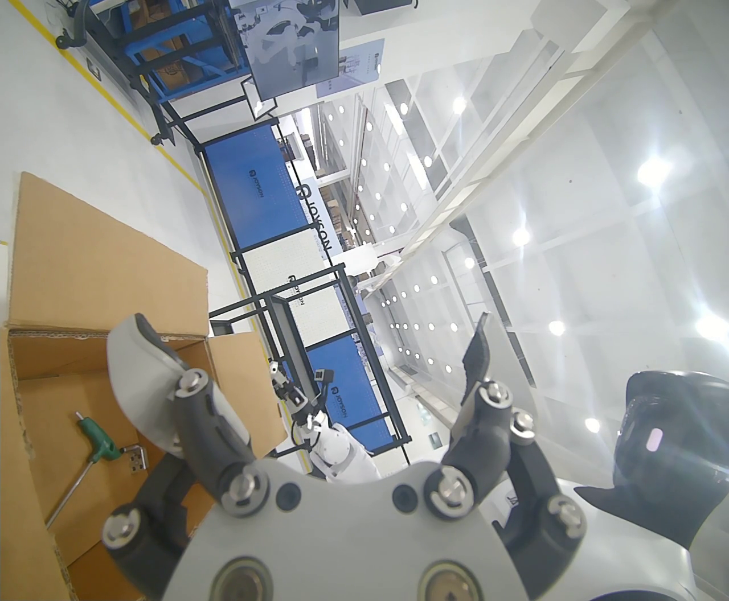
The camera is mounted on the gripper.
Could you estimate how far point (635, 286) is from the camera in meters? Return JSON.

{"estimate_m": 3.68}

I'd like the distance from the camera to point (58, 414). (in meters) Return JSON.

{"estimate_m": 0.30}

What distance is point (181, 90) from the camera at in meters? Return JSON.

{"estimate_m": 2.49}

